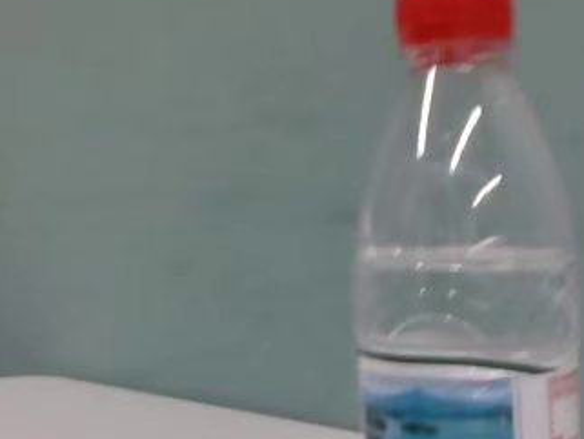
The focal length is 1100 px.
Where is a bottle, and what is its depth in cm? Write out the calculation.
Location: (466, 265)
Edges: (355, 317), (577, 312)
Size in the image = sqrt((577 - 355)^2 + (317 - 312)^2) = 222 px
Real size: about 6.1 cm
Depth = focal length * real size / size in the image = 1100 * 6.1 / 222 = 30.2 cm
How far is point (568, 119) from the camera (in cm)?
59.8
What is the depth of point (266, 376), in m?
0.798
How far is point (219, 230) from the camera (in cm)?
80.5
